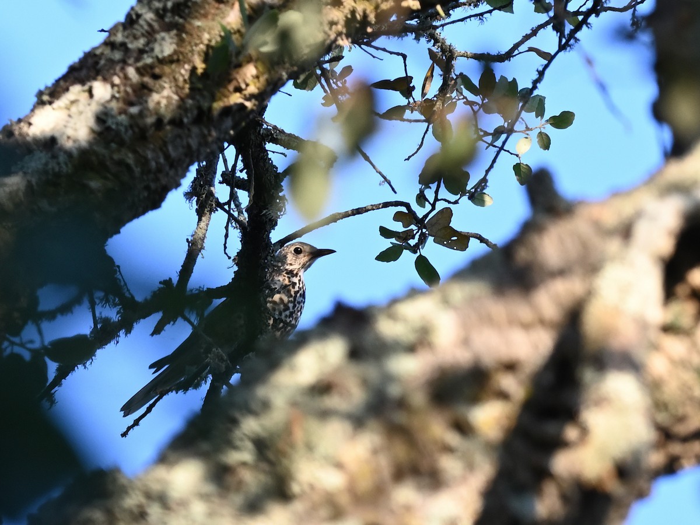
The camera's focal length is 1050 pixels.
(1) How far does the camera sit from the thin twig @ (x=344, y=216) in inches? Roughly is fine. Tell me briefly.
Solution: Somewhere near 45 in.
